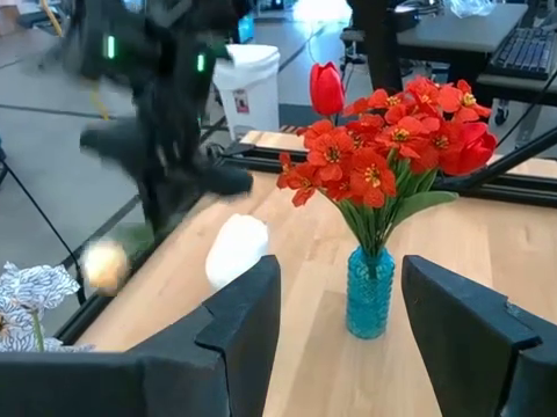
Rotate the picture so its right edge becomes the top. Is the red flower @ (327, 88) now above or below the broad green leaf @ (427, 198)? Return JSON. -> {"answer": "below"}
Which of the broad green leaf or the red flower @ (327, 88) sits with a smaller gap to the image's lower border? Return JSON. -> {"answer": "the broad green leaf"}
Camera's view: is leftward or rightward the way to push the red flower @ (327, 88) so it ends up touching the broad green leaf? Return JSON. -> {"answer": "rightward"}
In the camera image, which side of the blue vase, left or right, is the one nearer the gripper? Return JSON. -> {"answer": "left"}
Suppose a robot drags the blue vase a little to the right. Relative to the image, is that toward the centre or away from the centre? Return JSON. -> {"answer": "away from the centre"}
